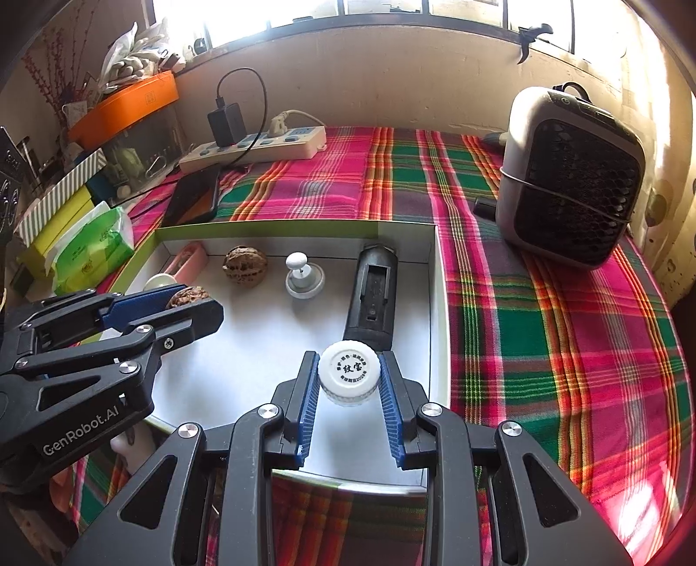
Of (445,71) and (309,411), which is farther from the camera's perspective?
(445,71)

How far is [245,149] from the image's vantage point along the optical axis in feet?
1.076

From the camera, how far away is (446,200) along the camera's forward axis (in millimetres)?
236

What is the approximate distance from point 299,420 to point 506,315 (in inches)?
5.72

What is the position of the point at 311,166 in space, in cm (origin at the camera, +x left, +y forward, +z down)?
(4.4, 30.8, -15.7)

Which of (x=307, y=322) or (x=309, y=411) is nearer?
(x=309, y=411)

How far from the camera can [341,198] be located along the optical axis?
24.6cm

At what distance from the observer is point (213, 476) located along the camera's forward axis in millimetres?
61

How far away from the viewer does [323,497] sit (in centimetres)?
10.0

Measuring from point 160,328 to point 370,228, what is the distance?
13.3 cm

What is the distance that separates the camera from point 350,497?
9.9cm

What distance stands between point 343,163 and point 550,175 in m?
0.239

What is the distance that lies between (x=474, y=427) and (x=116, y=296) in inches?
7.01

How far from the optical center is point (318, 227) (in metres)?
0.174

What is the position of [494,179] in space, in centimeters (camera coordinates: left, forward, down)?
(-17.7, 26.5, -13.5)

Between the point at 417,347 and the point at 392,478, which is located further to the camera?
the point at 417,347

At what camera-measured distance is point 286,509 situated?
97mm
